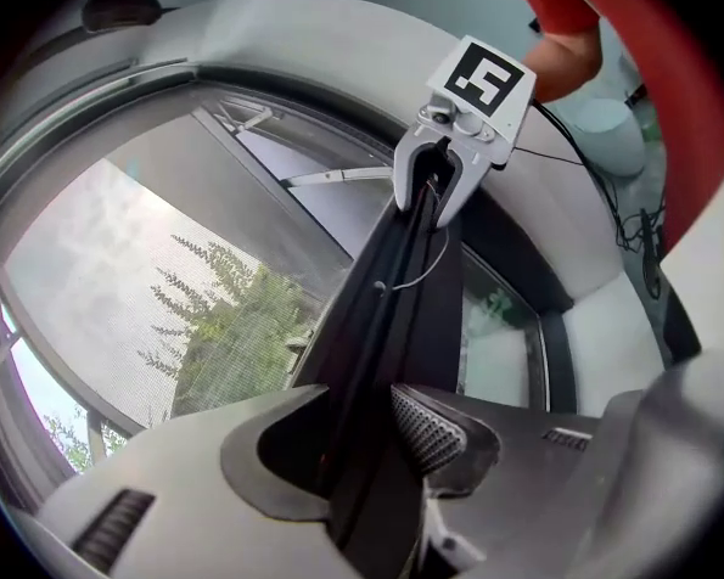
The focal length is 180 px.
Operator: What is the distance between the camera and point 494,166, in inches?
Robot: 5.8 in.
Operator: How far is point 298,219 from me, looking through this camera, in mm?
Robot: 523 mm.
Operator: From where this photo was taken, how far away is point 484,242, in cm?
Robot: 44.6 cm.
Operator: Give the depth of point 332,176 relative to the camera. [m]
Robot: 0.413 m.
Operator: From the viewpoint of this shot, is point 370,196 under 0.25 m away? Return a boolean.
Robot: False
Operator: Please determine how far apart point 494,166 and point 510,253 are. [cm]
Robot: 41.0 cm.
